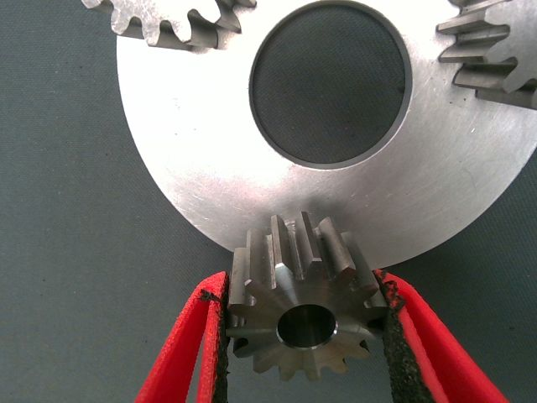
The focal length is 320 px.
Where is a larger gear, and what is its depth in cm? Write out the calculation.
Location: (301, 310)
Opposite edges: (230, 291), (385, 302)
Apparent size = √((385 − 230)² + (302 − 291)²) = 155 px
Real size ≈ 3.9 cm
Distance = focal length × real size / apparent size = 320 × 3.9 / 155 = 8.1 cm
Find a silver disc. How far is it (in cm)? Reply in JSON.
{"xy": [200, 159], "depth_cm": 11.6}
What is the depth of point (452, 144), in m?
0.11
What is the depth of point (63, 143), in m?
0.13
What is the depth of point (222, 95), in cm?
10.8
